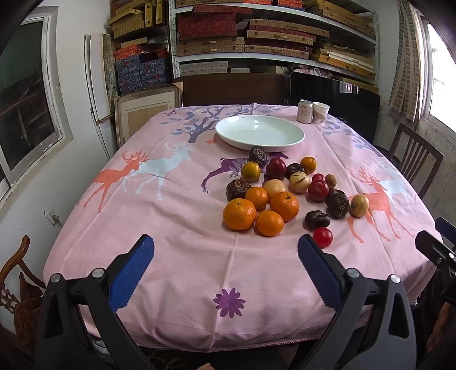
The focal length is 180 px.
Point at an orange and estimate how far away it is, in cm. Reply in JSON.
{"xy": [239, 212], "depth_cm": 23.5}
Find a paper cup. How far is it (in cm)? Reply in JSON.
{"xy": [320, 109], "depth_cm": 57.2}
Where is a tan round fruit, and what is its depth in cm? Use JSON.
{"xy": [299, 181], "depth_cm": 29.6}
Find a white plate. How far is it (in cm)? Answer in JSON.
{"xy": [273, 134], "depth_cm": 51.5}
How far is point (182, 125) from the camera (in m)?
0.604
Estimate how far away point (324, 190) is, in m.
0.274
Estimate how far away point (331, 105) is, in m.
1.159
